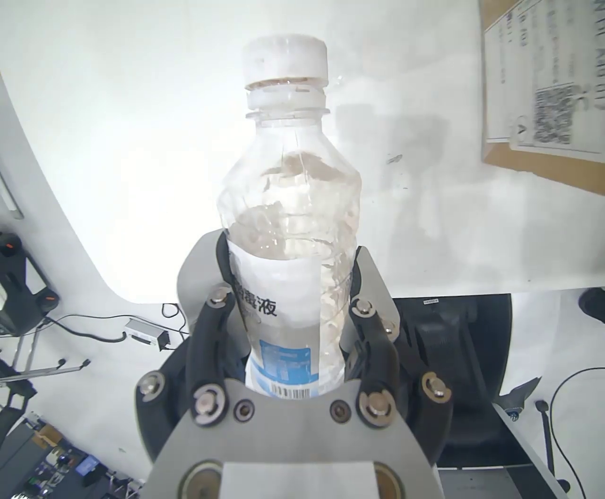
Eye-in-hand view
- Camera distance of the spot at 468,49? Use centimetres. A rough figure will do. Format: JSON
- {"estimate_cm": 15}
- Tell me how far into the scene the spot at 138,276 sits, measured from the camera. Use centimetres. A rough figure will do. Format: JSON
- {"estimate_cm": 34}
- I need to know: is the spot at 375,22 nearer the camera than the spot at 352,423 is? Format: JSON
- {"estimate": false}
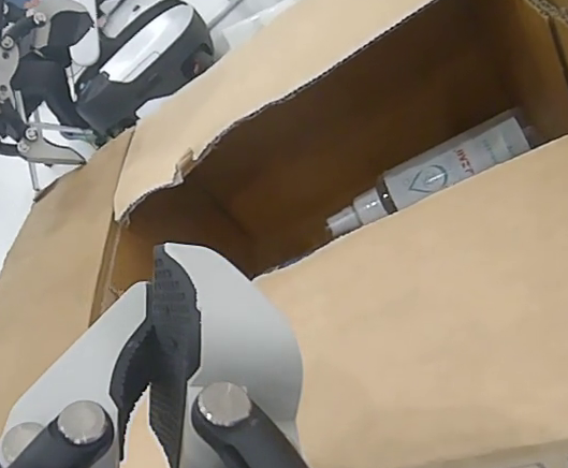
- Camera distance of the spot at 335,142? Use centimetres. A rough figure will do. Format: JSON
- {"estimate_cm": 38}
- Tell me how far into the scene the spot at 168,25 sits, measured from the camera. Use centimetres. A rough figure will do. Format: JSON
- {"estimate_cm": 223}
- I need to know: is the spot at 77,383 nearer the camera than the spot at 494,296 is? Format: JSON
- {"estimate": true}
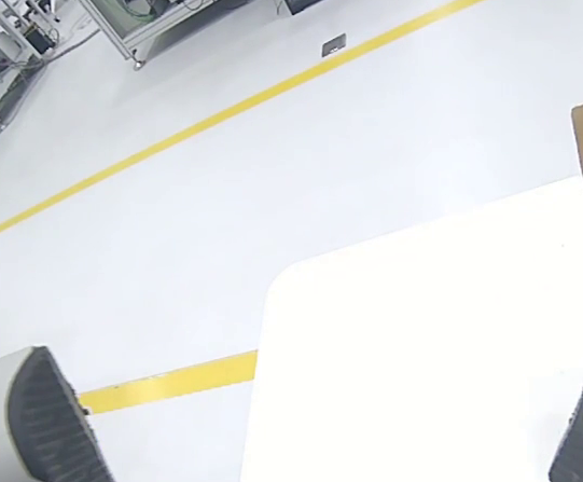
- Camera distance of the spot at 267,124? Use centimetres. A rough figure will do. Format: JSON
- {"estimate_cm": 232}
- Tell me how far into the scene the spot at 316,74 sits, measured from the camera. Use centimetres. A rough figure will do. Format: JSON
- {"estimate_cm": 237}
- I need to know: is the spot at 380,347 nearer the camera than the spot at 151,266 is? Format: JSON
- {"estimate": true}
